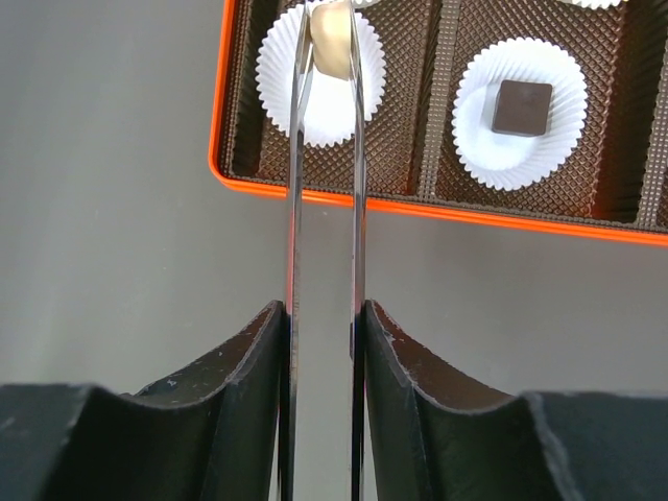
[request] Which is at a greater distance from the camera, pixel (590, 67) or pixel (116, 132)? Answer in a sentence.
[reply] Given pixel (590, 67) and pixel (116, 132), the farther one from the lens is pixel (116, 132).
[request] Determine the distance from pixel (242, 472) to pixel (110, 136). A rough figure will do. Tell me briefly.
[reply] Straight-line distance, pixel (242, 472) to pixel (110, 136): 0.25 meters.
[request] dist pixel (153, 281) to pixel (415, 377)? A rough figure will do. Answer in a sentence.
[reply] Pixel (415, 377) lies at a distance from pixel (153, 281) of about 0.22 meters.
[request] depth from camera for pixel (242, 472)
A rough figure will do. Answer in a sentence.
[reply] The depth of pixel (242, 472) is 0.07 meters.
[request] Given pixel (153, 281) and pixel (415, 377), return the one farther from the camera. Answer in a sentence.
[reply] Out of pixel (153, 281) and pixel (415, 377), the one further from the camera is pixel (153, 281).
